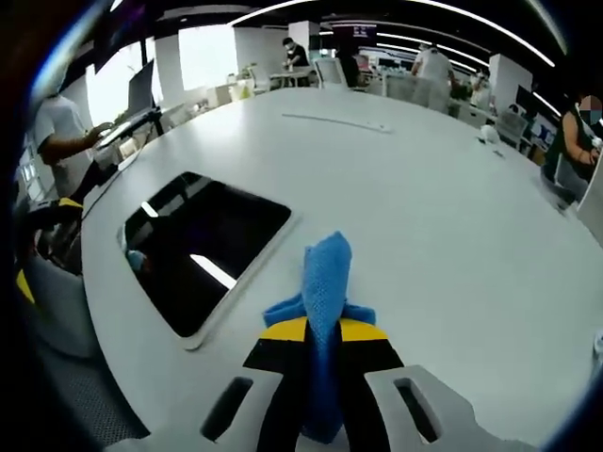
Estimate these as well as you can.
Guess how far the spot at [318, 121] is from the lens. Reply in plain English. The depth is 42.5 centimetres.
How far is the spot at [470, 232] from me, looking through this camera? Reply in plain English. Roughly 18.4 centimetres from the viewpoint.
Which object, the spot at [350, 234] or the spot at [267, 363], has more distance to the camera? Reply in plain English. It's the spot at [350, 234].
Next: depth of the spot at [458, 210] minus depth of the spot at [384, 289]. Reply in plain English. by 6.3 centimetres
